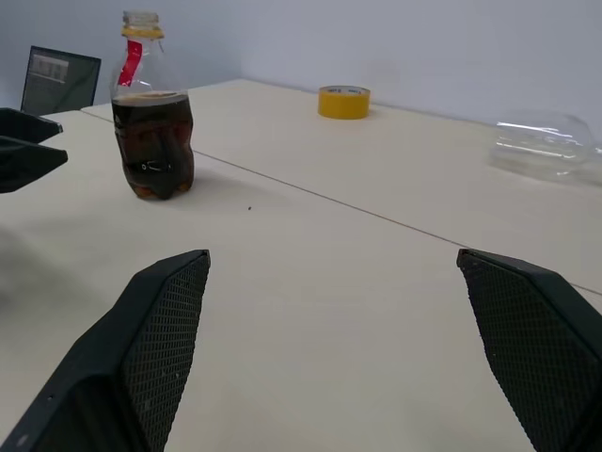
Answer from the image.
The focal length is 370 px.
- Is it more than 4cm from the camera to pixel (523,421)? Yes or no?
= Yes.
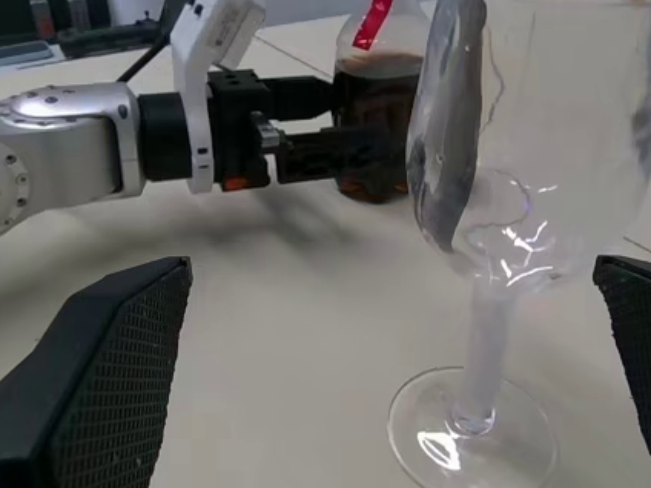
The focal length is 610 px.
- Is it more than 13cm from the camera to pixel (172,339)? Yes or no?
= No.
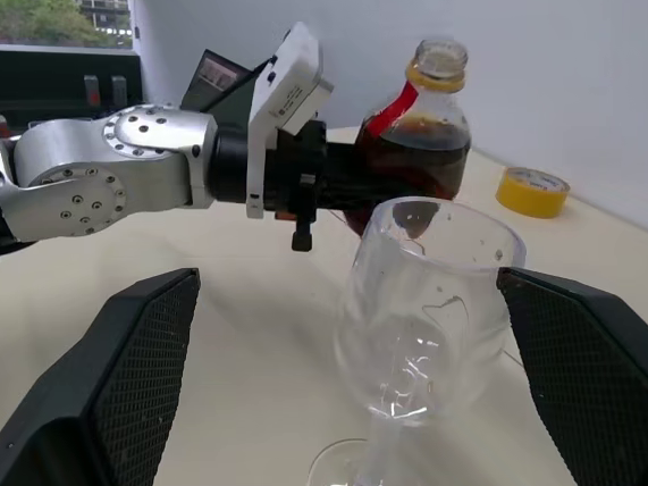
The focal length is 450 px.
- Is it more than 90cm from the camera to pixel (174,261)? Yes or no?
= No.
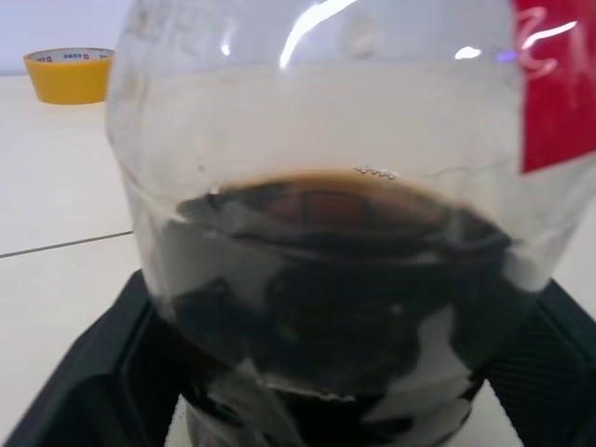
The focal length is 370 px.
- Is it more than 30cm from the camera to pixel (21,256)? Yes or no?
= No.
